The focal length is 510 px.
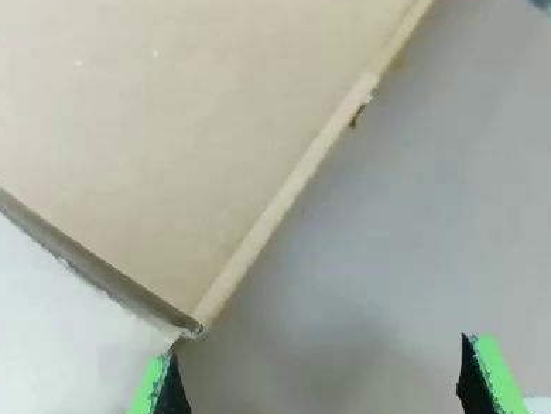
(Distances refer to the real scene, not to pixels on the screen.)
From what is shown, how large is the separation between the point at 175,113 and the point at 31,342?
0.254ft

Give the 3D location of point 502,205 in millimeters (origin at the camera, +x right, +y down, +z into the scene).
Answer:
(125, -2, 266)

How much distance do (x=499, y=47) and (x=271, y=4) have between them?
197 millimetres

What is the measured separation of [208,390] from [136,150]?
14.8 cm

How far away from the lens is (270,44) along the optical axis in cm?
14.7

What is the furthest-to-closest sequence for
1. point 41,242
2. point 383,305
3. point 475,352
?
point 383,305 > point 41,242 > point 475,352

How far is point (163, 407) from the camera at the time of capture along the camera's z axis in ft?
0.389

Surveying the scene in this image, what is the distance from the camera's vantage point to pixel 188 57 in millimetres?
138

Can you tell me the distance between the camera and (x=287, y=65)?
0.149m

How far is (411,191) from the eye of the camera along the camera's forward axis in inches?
10.38

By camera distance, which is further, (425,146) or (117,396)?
(425,146)

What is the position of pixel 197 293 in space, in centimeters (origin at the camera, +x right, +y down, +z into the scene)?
(-2.2, 2.4, 14.2)

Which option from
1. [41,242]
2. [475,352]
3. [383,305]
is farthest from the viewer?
[383,305]

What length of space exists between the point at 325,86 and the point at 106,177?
6.9cm

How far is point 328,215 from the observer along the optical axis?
0.848 ft

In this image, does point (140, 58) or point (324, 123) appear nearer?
point (140, 58)

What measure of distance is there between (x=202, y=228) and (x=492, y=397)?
0.087 meters

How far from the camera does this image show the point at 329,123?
15.5 cm

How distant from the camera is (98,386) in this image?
0.134 meters

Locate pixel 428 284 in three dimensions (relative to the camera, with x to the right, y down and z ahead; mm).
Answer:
(79, 40, 256)

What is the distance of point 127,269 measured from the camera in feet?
0.444

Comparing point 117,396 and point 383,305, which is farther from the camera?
point 383,305

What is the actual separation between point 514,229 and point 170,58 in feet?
0.697
